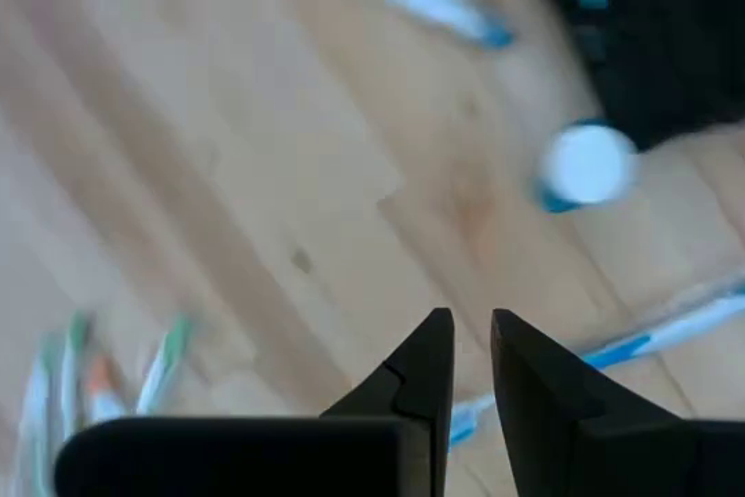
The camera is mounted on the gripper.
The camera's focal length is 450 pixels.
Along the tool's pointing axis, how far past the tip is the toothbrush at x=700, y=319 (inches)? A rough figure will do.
That'd be 4 in.

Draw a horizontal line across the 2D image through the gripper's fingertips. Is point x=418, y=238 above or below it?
Point x=418, y=238 appears above the gripper's fingertips in the 2D image.

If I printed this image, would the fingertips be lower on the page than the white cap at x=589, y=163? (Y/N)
Y.

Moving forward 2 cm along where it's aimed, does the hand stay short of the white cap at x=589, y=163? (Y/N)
Y

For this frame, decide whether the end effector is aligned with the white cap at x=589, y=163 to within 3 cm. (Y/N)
N

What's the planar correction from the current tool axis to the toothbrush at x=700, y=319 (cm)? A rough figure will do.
Move the gripper 12 cm right and 5 cm down.

